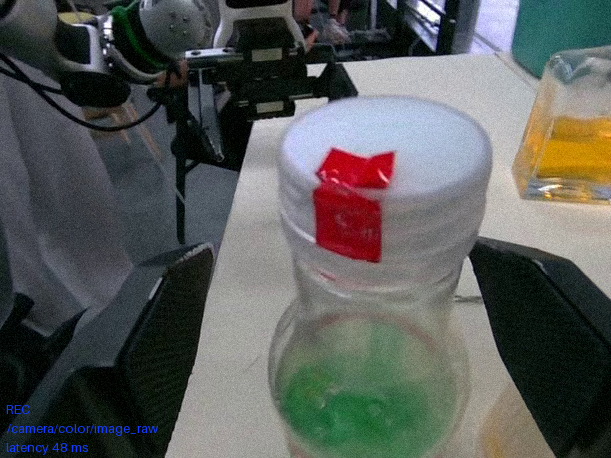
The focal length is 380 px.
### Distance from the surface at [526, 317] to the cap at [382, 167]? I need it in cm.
I'd say 4.5 centimetres.

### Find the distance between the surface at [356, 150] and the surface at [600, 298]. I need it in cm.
Looks like 4.9 centimetres.

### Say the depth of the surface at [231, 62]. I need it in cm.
Estimated at 22.8 centimetres.

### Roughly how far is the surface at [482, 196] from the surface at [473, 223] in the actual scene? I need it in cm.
I get 0.5 centimetres.

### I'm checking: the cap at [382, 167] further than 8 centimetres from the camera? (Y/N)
N

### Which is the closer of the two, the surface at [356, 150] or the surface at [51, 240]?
The surface at [356, 150], I think.

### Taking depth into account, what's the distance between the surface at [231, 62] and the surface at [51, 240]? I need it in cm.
Looks like 89.7 centimetres.

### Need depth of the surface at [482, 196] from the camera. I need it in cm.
Roughly 6.1 centimetres.

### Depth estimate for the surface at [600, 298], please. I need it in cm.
6.3 centimetres.

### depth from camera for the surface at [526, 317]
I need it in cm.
I'd estimate 7.3 centimetres.

